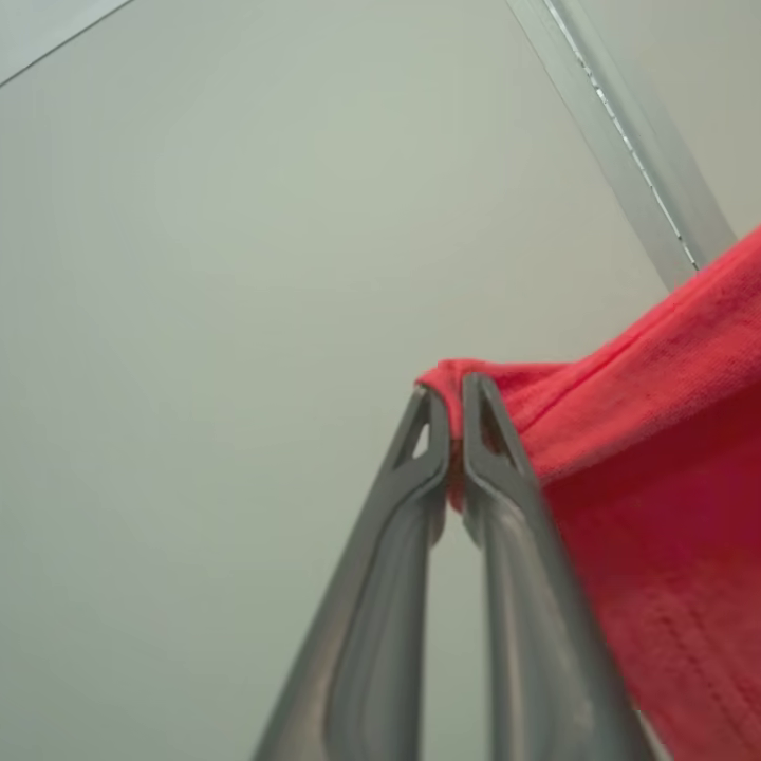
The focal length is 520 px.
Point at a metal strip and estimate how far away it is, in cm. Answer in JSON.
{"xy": [646, 162], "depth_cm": 46.5}
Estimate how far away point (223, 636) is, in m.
0.476
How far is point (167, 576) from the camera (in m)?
0.481
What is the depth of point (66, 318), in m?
0.492
